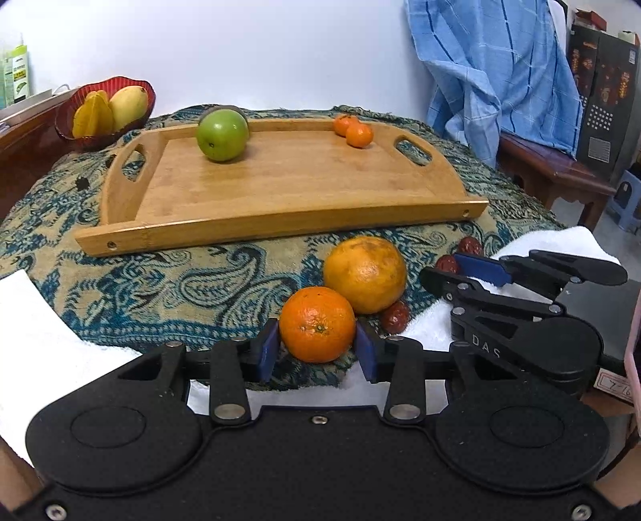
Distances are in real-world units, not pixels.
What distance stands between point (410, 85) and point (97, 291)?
35.38 inches

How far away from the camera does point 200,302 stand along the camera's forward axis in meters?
0.182

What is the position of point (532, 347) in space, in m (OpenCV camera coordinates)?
(0.097, 0.043, 0.105)

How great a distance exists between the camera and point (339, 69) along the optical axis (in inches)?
27.22

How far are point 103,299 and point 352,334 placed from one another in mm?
170

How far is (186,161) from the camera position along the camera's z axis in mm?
311

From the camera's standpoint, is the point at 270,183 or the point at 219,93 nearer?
the point at 270,183

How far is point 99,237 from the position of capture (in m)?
0.178

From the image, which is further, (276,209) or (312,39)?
(312,39)

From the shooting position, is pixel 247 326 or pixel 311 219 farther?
pixel 311 219

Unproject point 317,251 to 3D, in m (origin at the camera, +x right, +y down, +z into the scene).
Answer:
(-0.001, -0.001, 0.229)

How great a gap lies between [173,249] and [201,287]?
0.146ft

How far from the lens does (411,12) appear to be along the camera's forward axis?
57.3 centimetres

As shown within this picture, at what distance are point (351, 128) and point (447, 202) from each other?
0.185 m

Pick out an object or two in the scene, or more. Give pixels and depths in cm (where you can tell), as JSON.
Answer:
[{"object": "patterned cloth", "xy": [168, 281], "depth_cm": 18.9}, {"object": "red bowl", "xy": [67, 131]}, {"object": "small orange", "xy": [316, 324], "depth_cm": 13.6}]

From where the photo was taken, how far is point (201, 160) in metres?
0.315

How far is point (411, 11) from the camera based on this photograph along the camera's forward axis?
1.870 ft

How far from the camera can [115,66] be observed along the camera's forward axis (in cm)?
51.0
